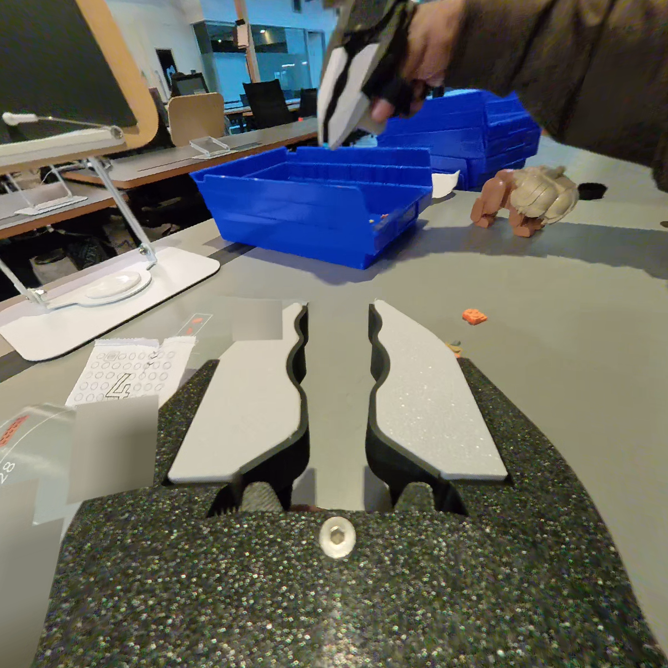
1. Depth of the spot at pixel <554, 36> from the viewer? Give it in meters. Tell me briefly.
Roughly 0.270 m.
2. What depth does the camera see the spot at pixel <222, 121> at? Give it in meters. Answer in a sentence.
It's about 1.814 m away.
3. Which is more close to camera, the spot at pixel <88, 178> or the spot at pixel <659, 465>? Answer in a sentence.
The spot at pixel <659, 465> is closest.
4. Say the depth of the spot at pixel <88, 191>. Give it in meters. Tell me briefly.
Estimated at 1.472 m.
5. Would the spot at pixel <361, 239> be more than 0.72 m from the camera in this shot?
No.
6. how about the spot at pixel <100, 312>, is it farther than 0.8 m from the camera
No.
